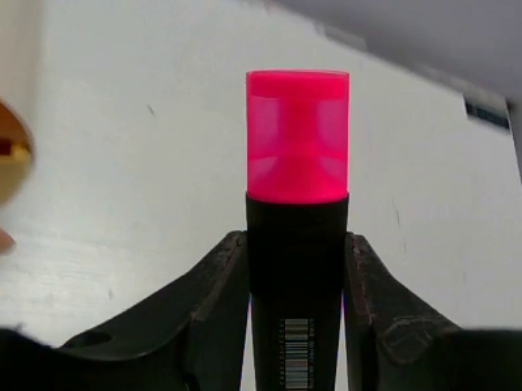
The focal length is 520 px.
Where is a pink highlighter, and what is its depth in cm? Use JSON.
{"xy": [297, 107], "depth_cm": 12.3}
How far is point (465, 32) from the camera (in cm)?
71.4
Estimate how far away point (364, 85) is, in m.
0.68
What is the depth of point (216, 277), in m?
0.11
